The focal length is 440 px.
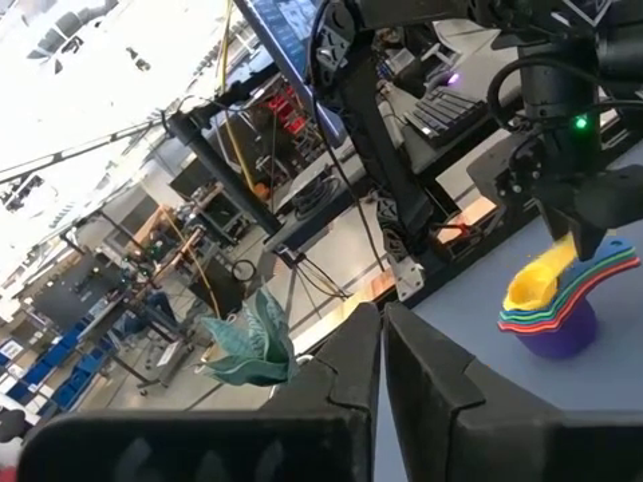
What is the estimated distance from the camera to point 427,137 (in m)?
1.042

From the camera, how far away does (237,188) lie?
3.752 ft

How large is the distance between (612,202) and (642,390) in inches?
6.82

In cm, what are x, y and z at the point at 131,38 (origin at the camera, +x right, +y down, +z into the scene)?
(-176.2, -189.0, 411.2)

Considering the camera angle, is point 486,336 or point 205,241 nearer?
point 486,336

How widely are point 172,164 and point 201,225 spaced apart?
0.734m

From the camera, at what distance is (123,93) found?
4.303 meters

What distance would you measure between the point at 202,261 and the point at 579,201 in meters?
4.658

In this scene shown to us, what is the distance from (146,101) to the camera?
4.454 meters

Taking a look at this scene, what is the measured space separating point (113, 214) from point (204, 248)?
1.016 metres

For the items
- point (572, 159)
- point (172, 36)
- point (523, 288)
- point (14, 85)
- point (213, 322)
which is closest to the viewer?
point (572, 159)

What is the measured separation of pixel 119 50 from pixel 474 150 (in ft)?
13.601

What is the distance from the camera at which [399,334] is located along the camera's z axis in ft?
0.278

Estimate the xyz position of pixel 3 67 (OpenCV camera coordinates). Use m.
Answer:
(-2.555, -1.395, 3.588)

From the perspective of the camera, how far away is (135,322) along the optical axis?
177.39 inches

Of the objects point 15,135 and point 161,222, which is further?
point 161,222

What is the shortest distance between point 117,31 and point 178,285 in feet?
8.337

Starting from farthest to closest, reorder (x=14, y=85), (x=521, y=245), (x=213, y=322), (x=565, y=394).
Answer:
(x=14, y=85) → (x=213, y=322) → (x=521, y=245) → (x=565, y=394)

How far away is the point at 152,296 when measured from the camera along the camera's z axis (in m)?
4.589

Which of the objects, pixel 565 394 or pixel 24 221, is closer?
pixel 565 394

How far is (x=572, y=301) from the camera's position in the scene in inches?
15.99

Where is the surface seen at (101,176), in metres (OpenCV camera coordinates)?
(-2.302, -0.679, 4.634)

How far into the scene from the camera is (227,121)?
1.183 m
